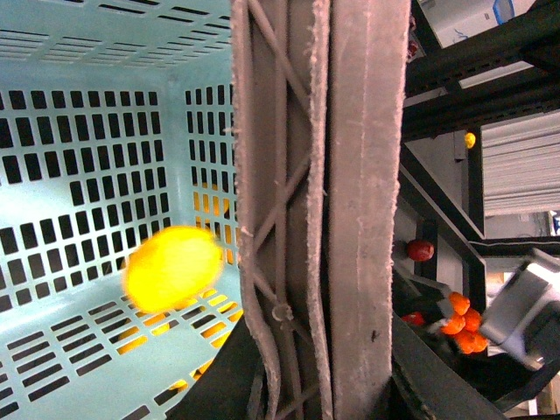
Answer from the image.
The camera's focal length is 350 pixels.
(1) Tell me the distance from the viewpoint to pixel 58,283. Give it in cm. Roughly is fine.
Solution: The camera sees pixel 58,283 at a depth of 31 centimeters.
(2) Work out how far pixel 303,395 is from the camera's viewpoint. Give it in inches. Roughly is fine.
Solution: In camera coordinates, pixel 303,395 has a depth of 3 inches.
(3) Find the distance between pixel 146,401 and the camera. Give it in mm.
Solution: From where the picture was taken, pixel 146,401 is about 237 millimeters away.
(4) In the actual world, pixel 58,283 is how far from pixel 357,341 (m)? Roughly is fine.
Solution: The actual distance between pixel 58,283 and pixel 357,341 is close to 0.32 meters.
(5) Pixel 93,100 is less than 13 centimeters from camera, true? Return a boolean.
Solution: false
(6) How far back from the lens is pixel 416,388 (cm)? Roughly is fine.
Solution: The range from the camera to pixel 416,388 is 6 centimeters.
